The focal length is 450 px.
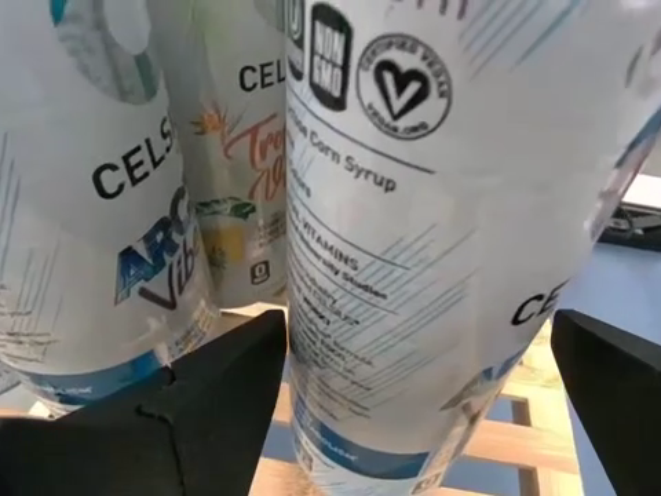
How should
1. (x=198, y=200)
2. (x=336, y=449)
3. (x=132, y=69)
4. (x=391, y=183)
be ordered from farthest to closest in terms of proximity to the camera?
(x=198, y=200), (x=336, y=449), (x=132, y=69), (x=391, y=183)

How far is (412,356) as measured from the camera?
0.258 feet

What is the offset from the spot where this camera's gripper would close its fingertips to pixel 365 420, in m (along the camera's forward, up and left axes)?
(-0.013, -0.017, 0.014)

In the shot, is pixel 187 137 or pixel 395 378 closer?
pixel 395 378

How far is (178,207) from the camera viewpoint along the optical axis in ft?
0.36

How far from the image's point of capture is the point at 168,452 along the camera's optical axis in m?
0.06

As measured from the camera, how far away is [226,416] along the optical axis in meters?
0.08

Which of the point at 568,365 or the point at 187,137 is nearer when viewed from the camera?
the point at 568,365

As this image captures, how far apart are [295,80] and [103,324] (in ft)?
0.24

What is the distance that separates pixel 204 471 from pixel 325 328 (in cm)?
3.0

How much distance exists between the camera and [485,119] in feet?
0.17

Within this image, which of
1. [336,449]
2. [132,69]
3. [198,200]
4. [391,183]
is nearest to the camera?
[391,183]

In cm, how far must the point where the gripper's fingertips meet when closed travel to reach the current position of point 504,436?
9.0

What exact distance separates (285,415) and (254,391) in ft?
0.25

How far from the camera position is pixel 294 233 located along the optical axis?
0.269 feet

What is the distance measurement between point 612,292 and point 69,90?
53.6cm

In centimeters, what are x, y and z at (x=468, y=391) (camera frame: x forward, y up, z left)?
(8.6, -2.9, -2.8)

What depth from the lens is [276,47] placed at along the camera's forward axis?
0.409 ft

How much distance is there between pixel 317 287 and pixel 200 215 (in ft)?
0.27

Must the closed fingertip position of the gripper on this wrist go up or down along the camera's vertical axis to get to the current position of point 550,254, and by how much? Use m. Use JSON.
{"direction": "up", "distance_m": 0.019}

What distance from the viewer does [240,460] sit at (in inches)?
3.24

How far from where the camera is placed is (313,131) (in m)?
0.06

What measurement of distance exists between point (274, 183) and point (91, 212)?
0.07 meters

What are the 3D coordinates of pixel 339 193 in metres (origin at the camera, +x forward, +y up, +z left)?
(0.066, 0.008, -0.001)

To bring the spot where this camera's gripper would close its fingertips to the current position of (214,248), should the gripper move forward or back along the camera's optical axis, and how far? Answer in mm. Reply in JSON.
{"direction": "forward", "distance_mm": 52}

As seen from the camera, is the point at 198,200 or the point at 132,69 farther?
the point at 198,200

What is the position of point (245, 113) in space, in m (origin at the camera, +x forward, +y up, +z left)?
(0.131, 0.038, 0.024)
